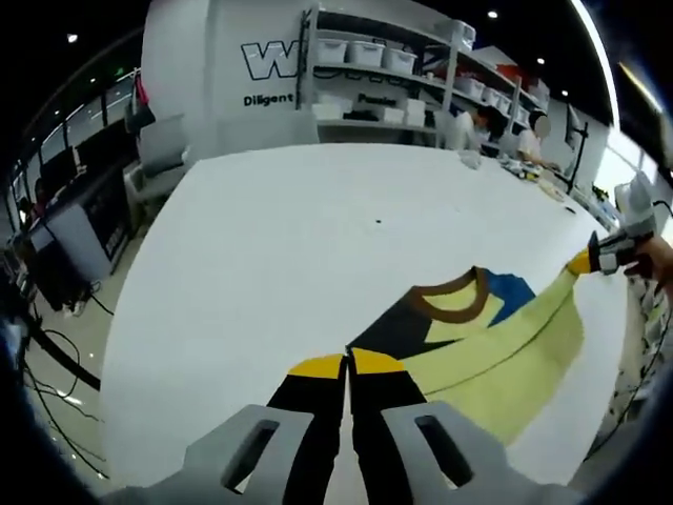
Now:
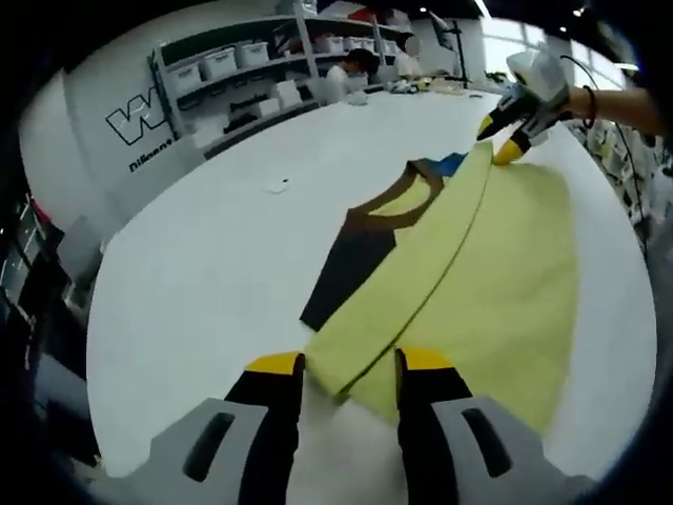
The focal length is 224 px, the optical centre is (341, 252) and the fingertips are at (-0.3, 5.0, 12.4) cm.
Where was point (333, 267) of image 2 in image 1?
[371, 335]
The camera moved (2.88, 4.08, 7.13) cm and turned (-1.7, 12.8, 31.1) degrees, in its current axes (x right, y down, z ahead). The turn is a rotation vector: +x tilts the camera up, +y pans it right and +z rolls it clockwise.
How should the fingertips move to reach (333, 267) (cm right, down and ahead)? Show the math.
Same point in image 1: (371, 335)
Lens distortion: too large to triangulate
Depth by eye: about 18.2 cm
Right of the camera = (x - centre x) * depth / focal length = (333 - 341) * 18.2 / 224 = -0.7 cm
Down from the camera = (y - centre y) * depth / focal length = (267 - 252) * 18.2 / 224 = 1.2 cm
Offset = (right, down, depth) - fingertips = (-0.7, 1.2, 18.2) - (-0.3, 5.0, 12.4) = (-0.4, -3.8, 5.8) cm
Between the fingers? no
